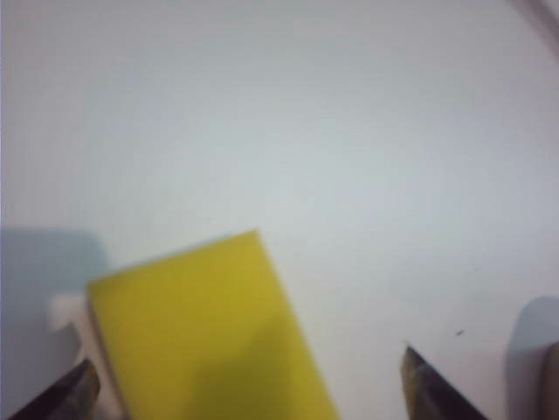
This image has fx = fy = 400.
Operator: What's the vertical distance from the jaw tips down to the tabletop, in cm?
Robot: 9.4 centimetres
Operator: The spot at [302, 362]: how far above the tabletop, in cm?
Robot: 3.0 centimetres
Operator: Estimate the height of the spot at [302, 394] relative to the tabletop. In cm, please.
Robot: 3.0 centimetres
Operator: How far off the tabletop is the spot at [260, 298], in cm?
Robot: 3.0 centimetres
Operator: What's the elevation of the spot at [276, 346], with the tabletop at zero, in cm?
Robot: 3.0 centimetres
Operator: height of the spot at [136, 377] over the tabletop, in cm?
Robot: 3.0 centimetres
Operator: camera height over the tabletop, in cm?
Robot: 19.3 centimetres
